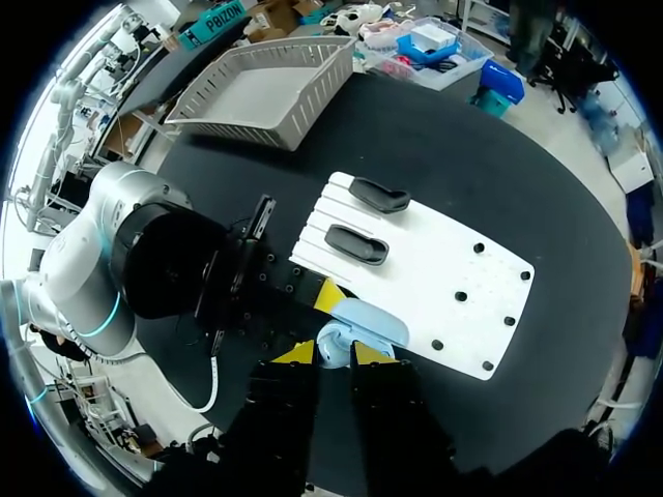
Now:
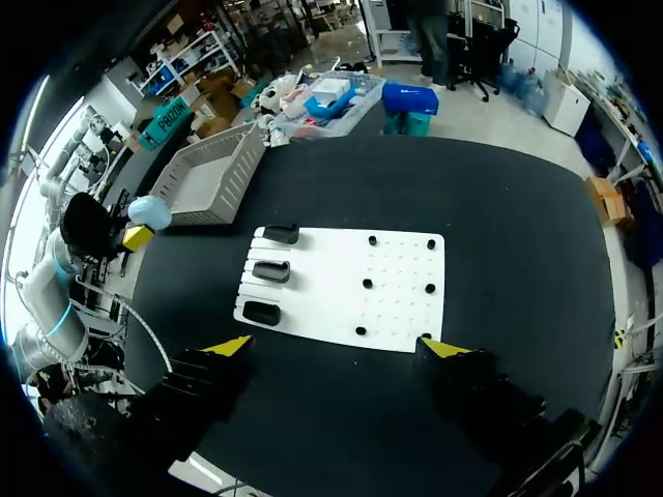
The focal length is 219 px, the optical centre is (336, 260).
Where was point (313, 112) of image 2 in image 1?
[404, 51]
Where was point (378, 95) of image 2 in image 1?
[480, 65]
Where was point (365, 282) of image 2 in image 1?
[459, 294]
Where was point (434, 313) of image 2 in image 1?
[502, 344]
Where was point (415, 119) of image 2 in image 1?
[495, 99]
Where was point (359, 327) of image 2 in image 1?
[437, 340]
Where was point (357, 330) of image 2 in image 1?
[434, 343]
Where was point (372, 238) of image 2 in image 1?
[479, 246]
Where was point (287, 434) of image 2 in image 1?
[314, 422]
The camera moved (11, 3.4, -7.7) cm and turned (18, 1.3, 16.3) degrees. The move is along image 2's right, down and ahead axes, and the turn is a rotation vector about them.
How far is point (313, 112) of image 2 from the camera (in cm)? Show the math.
Match in image 1: (404, 51)
Lens distortion: too large to triangulate
Estimated depth: about 62.4 cm
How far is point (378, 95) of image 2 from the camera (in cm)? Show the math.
Match in image 1: (480, 65)
Lens distortion: too large to triangulate
Estimated depth: about 60.3 cm
